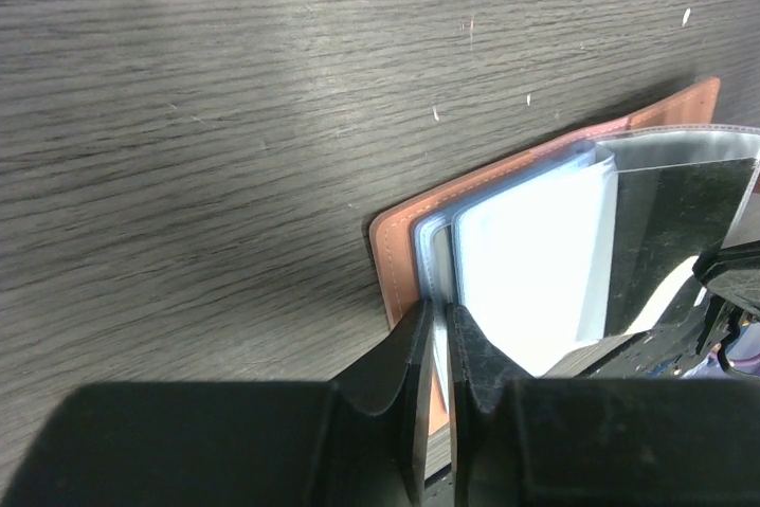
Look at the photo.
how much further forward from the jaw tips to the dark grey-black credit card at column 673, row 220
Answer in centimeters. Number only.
3.6

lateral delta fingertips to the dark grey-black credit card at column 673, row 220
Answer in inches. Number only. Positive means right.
3.5

